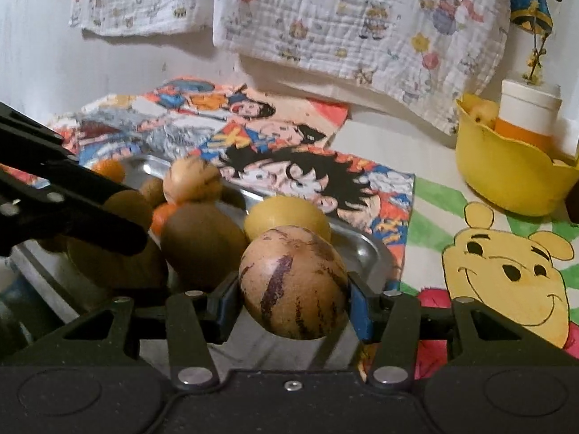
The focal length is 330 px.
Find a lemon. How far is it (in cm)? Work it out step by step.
Pixel: (278, 210)
Edges: (245, 218), (327, 218)
Span in the image = 327 - 245 = 82 px
Actual span ~ 5.8 cm
Distance = focal length * actual span / span in the image = 330 * 5.8 / 82 = 23.3 cm
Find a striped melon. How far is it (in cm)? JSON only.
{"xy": [293, 275], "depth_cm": 11.9}
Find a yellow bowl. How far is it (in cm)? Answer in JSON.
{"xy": [513, 174], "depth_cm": 31.2}
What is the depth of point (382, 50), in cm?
45.6
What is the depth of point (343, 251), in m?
0.270
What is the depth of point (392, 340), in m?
0.073
